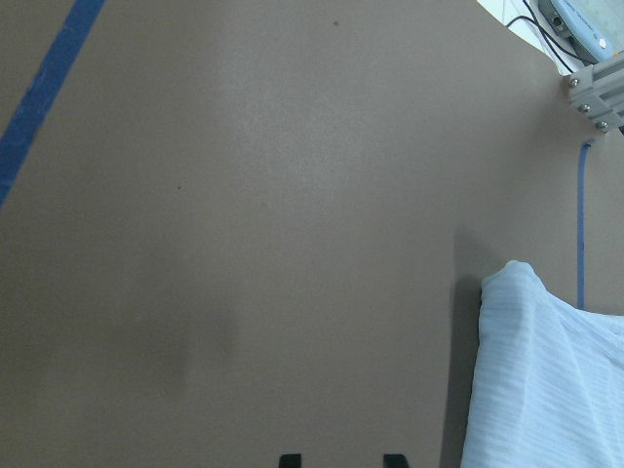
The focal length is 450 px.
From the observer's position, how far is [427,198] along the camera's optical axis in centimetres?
29.9

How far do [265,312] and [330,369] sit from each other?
4.6cm

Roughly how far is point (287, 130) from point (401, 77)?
10.8cm

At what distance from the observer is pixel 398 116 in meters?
0.299

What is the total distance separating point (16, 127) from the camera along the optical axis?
177mm

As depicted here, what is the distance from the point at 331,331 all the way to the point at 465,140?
18.5 cm

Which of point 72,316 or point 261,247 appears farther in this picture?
point 261,247

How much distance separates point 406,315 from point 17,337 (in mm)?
193

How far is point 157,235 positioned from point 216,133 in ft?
0.199

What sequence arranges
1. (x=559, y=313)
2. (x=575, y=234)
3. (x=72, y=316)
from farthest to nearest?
(x=575, y=234) > (x=559, y=313) > (x=72, y=316)

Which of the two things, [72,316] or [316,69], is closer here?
[72,316]

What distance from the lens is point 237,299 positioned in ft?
0.698

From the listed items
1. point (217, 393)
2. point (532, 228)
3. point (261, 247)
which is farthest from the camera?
point (532, 228)

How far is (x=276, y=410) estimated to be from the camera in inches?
8.35

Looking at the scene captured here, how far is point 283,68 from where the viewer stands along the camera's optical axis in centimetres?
25.5

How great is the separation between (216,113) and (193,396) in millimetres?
134

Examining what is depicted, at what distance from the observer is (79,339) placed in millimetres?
175

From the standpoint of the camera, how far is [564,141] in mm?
414

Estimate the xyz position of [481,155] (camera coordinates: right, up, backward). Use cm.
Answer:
(12.7, 6.1, -34.0)

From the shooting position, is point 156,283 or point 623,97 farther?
point 623,97

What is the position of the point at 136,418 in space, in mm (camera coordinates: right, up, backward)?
(-70, -72, -180)

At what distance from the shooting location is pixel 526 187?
36.5 centimetres

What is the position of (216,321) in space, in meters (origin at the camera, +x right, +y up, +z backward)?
(-0.043, -0.038, -0.205)
